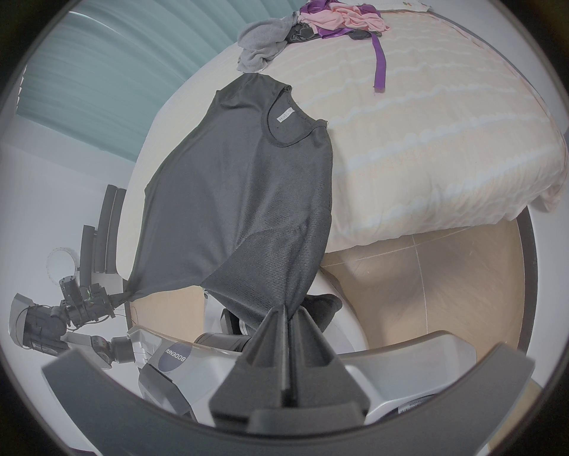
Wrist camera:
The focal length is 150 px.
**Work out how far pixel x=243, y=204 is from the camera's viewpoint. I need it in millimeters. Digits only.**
214

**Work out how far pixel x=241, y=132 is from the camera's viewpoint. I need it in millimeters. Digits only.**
268

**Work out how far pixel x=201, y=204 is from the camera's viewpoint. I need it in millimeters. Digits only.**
284

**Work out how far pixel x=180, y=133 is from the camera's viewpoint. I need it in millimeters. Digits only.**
439

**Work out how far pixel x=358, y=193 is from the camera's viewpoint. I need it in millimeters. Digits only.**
168

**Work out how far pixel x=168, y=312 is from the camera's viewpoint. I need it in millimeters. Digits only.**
977

